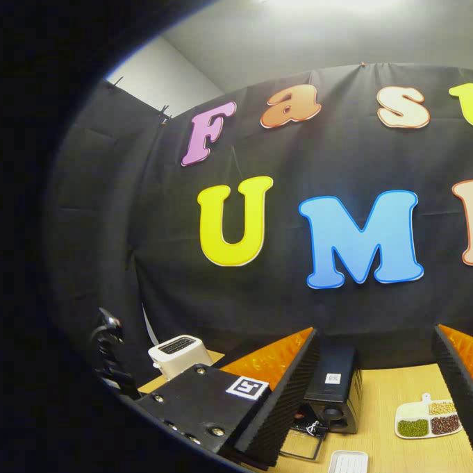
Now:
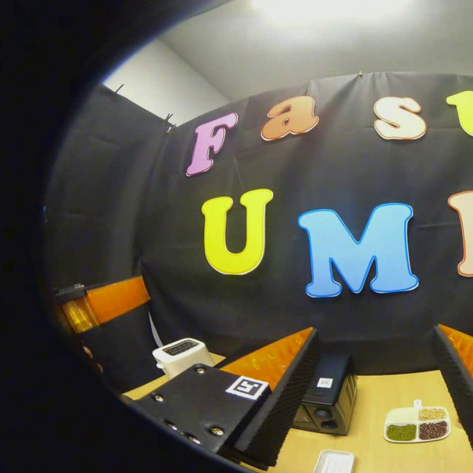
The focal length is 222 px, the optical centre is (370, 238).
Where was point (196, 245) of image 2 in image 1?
[192, 236]
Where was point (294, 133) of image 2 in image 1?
[296, 120]
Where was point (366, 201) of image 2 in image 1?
[369, 189]
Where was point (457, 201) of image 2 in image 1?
[461, 189]
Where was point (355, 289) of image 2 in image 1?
[359, 279]
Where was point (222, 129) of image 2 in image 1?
[220, 118]
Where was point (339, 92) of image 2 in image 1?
[342, 81]
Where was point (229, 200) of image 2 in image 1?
[226, 188]
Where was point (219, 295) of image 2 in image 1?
[216, 288]
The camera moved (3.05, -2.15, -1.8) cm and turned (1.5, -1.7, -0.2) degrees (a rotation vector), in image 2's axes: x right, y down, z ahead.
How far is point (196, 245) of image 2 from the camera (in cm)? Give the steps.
In image 1: (192, 236)
Lens distortion: too large to triangulate
Depth by eye: about 65.8 cm
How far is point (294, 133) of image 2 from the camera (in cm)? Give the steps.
In image 1: (296, 120)
Lens distortion: too large to triangulate
Depth by eye: about 67.4 cm
